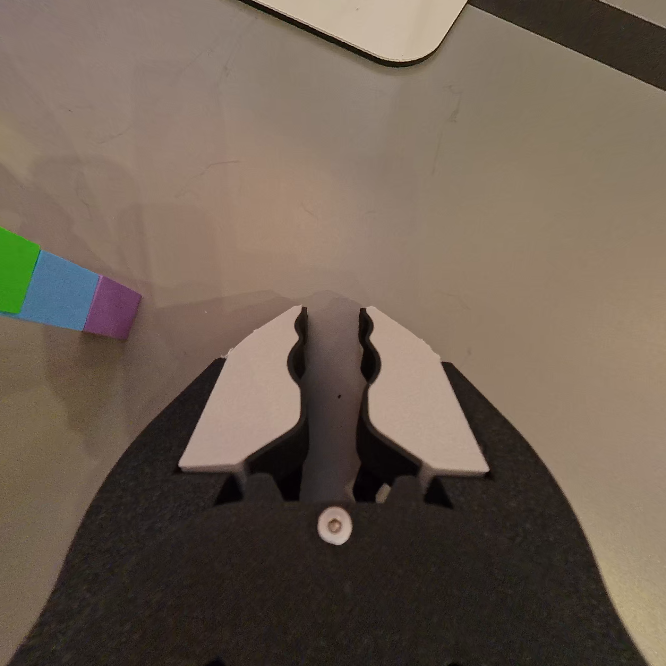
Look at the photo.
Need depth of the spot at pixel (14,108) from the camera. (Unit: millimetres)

170 mm

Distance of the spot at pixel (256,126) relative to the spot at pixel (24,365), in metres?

0.180 m

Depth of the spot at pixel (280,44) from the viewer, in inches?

7.1 in

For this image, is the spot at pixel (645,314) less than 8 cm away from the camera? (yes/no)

No

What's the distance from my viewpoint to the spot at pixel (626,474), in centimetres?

13.1 cm

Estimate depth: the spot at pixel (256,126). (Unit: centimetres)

16.8 cm

